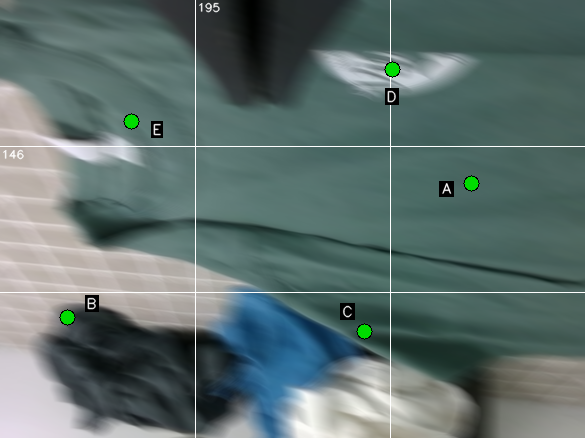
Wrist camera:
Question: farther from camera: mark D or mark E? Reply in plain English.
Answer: Comparing how far mark D and mark E are from the camera, the farther is mark E.

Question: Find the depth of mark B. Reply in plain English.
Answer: The z-distance from the camera to mark B is 61.1 centimetres.

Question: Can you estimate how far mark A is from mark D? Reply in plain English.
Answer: Going straight from mark D to mark A covers 11.7 centimetres.

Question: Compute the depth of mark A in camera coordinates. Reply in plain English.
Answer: As far as I can tell, mark A is 38.1 centimetres from the camera.

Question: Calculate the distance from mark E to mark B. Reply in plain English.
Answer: The 3D distance between mark E and mark B comes to 33.9 centimetres.

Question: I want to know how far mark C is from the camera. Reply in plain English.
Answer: As far as I can tell, mark C is 53.3 centimetres from the camera.

